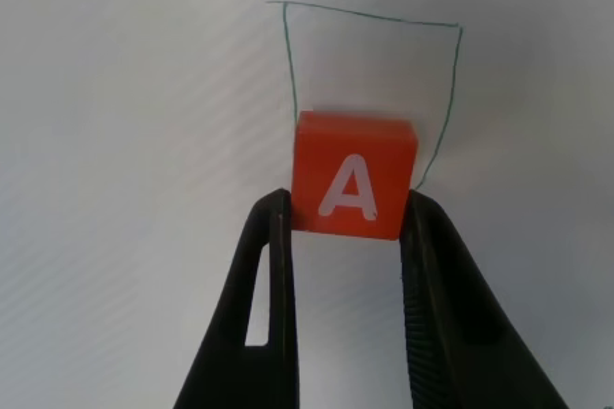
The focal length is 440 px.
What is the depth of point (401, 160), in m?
0.11
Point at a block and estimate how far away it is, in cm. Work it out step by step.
Position in the image: (354, 149)
Endpoints: (293, 169), (409, 181)
Size in pixels = √((409 - 293)² + (181 - 169)²) = 117 px
Real size ≈ 3.0 cm
Depth = focal length × real size / size in pixels = 440 × 3.0 / 117 = 11.3 cm
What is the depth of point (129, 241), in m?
0.16
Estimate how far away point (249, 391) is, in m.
0.07
